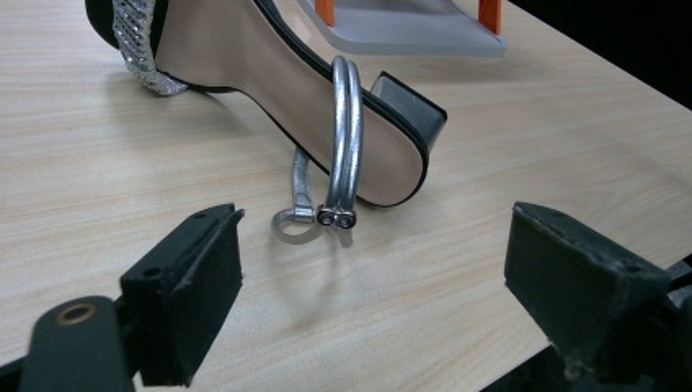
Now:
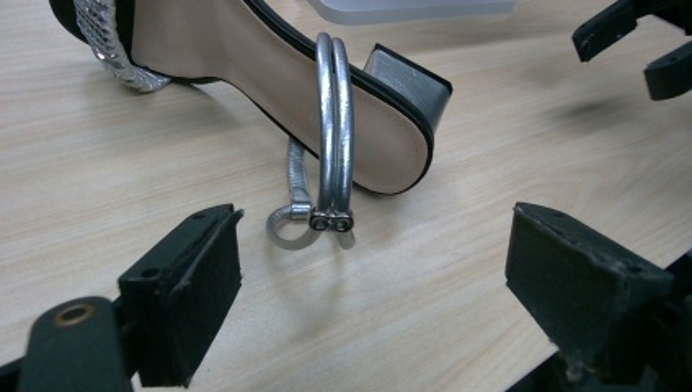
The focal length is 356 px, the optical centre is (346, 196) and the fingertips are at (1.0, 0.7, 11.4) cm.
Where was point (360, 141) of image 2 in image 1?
[365, 152]
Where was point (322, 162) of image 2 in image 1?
[332, 166]
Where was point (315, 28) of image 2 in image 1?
[325, 53]
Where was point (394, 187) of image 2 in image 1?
[389, 199]
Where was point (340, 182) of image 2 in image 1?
[347, 183]
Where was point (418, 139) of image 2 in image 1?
[415, 156]
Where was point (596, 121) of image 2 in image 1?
[573, 160]
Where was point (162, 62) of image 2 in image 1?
[182, 70]
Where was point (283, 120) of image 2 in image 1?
[292, 131]
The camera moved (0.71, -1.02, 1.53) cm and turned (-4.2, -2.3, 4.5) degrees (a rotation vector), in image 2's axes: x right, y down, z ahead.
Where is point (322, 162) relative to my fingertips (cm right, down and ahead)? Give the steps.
Same point in image 1: (332, 166)
Lens distortion: small
With the camera's turn undone = (332, 166) rotated by (4.2, 2.3, -4.5) degrees = (343, 140)
Parallax in y = 140 - 162 = -22 px
Pixels from centre = 140 - 196 = -56 px
Depth = (focal length × move down - pixels from centre × move ahead) / parallax = (356 × (-1.02) - (-56) × 1.53) / (-22) = (-363.12 - (-85.68)) / (-22) = -277.44 / (-22) = 12.6 cm
Right of the camera = (x - centre x) × depth / focal length = (322 - 346) × 12.6 / 356 = -0.8 cm
Down from the camera = (y - centre y) × depth / focal length = (162 - 196) × 12.6 / 356 = -1.2 cm
Offset = (right, down, depth) - fingertips = (-0.8, -1.2, 12.6) - (1.0, 0.7, 11.4) = (-1.8, -1.9, 1.2) cm
Would closing now pinch that exact spot? no
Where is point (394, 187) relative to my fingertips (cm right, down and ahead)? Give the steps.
Same point in image 1: (389, 199)
Lens distortion: small
With the camera's turn undone = (389, 199) rotated by (4.2, 2.3, -4.5) degrees = (403, 169)
Parallax in y = 169 - 187 = -18 px
Pixels from centre = 169 - 196 = -27 px
Depth = (focal length × move down - pixels from centre × move ahead) / parallax = (356 × (-1.02) - (-27) × 1.53) / (-18) = (-363.12 - (-41.31)) / (-18) = -321.81 / (-18) = 17.9 cm
Right of the camera = (x - centre x) × depth / focal length = (394 - 346) × 17.9 / 356 = 2.4 cm
Down from the camera = (y - centre y) × depth / focal length = (187 - 196) × 17.9 / 356 = -0.5 cm
Offset = (right, down, depth) - fingertips = (2.4, -0.5, 17.9) - (1.0, 0.7, 11.4) = (1.4, -1.2, 6.5) cm
Would closing now pinch that exact spot? no
